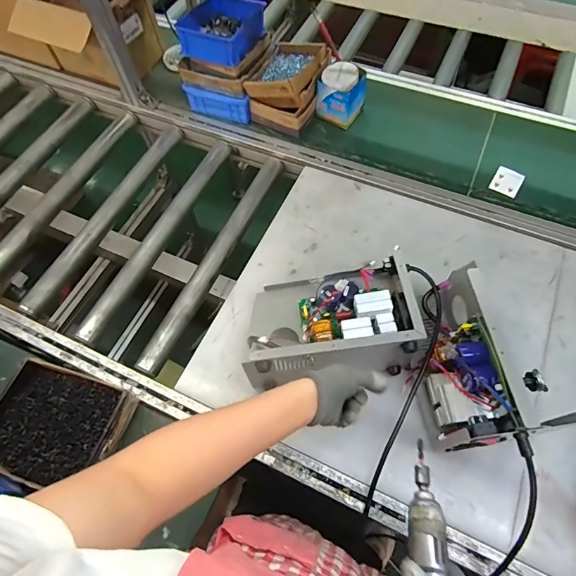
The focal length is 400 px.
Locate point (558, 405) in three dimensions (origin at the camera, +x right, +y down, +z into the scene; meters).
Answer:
(0.450, 0.196, 0.665)

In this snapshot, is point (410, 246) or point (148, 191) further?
point (148, 191)

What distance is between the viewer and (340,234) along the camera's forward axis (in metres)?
0.867

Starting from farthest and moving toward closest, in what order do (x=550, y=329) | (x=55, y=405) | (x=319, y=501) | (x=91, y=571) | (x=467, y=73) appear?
1. (x=467, y=73)
2. (x=319, y=501)
3. (x=550, y=329)
4. (x=55, y=405)
5. (x=91, y=571)

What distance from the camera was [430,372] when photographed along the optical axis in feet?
2.165

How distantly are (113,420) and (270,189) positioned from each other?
616 millimetres

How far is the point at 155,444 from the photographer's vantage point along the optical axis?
0.393m

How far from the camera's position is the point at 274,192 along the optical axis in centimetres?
98.3

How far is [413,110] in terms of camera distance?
3.389 ft

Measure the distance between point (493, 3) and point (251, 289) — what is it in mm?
603

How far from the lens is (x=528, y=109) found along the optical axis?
3.249 ft

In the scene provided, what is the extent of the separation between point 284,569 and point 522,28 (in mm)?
789

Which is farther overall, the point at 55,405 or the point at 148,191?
the point at 148,191

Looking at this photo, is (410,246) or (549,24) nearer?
(549,24)

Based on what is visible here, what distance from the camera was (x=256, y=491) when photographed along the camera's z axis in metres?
1.224

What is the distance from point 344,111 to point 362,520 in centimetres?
113.3

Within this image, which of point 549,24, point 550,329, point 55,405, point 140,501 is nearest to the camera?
point 140,501

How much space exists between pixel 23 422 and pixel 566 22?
102.2 centimetres

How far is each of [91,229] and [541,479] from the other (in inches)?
39.42

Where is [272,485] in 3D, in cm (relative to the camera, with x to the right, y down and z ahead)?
(-4.7, 61.7, 124.7)

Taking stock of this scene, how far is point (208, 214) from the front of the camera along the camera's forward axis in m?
1.620

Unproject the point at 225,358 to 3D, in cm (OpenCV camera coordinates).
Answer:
(-11.7, 13.3, 74.8)

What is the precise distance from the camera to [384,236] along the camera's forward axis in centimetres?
84.9
